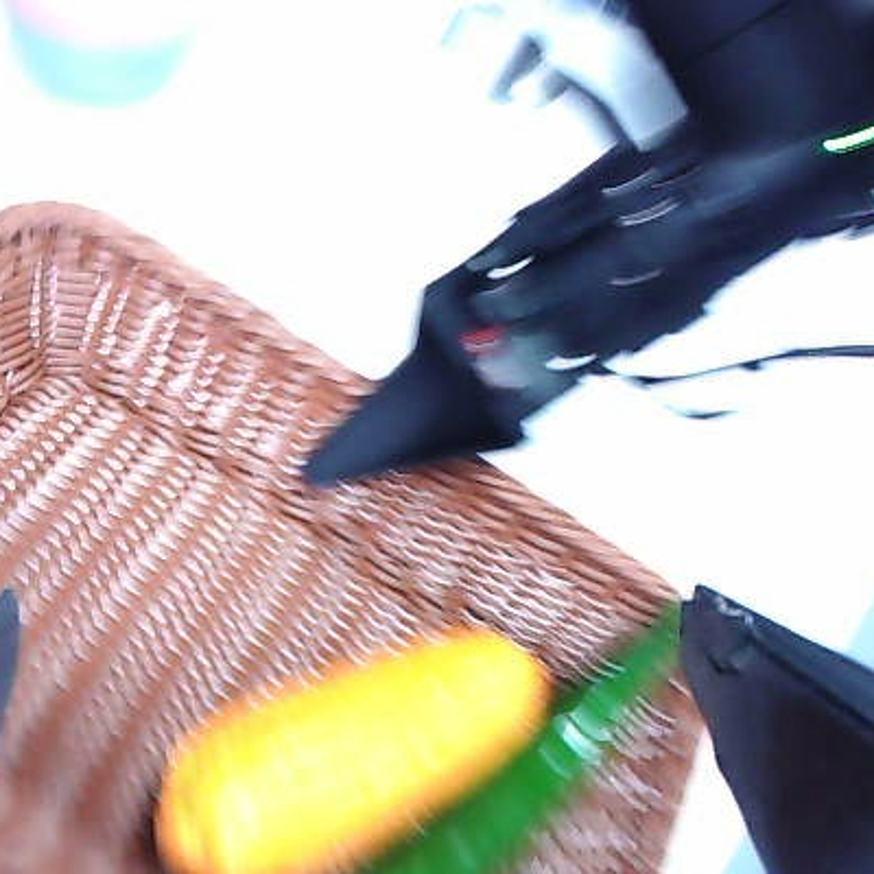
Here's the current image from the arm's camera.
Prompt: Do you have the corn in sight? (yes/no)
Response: yes

